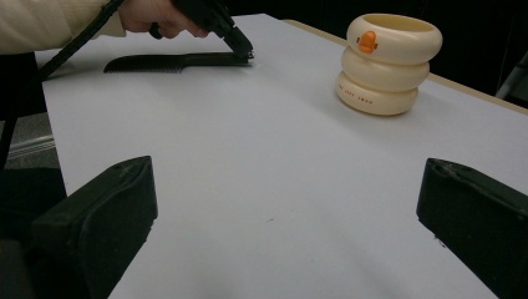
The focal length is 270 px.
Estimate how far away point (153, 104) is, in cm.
32.8
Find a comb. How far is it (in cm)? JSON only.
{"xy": [136, 64], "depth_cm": 41.3}
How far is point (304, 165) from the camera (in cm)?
25.6
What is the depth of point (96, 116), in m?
0.301
